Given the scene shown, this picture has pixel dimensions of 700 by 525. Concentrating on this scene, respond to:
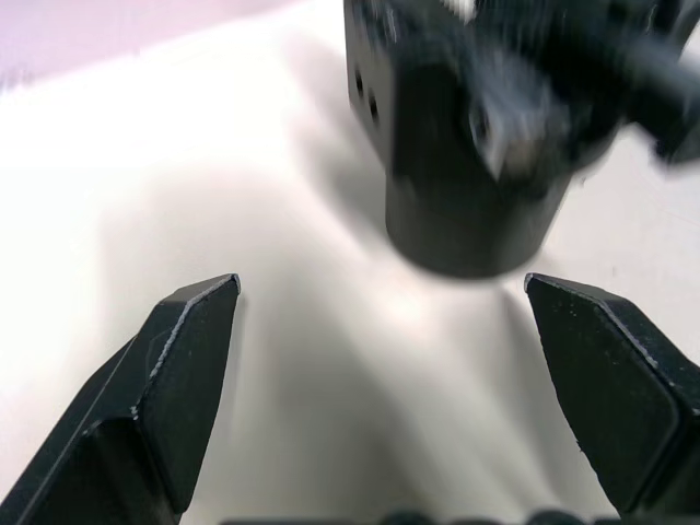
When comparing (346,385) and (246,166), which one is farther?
(246,166)

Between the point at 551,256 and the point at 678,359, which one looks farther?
the point at 551,256

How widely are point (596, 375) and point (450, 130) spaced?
0.048m

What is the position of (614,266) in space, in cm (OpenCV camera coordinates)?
(7.2, 0.2, 11.3)

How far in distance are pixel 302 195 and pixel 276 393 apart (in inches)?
2.65

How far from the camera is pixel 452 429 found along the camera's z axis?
9.2 cm

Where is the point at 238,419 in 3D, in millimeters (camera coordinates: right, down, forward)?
(-24, 36, 96)

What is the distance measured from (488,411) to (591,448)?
23 mm

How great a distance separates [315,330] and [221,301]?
0.094 feet

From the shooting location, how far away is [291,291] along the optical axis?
118mm

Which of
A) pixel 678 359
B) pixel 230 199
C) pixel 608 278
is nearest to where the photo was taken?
pixel 678 359

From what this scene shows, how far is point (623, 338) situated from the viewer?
6.6cm

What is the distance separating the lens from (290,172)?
0.150 m

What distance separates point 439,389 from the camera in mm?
97

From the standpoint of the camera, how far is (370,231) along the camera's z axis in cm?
12.9

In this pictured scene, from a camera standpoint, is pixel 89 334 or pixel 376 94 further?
pixel 89 334

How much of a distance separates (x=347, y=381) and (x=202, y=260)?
0.058 meters

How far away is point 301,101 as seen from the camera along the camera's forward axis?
179 millimetres

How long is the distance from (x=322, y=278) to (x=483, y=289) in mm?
44

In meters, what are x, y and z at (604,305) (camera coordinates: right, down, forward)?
(0.044, 0.008, 0.071)

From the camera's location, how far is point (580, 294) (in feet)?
0.253

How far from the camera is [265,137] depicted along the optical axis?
16.5 cm

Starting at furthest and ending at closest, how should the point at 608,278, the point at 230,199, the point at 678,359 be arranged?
the point at 230,199 > the point at 608,278 > the point at 678,359
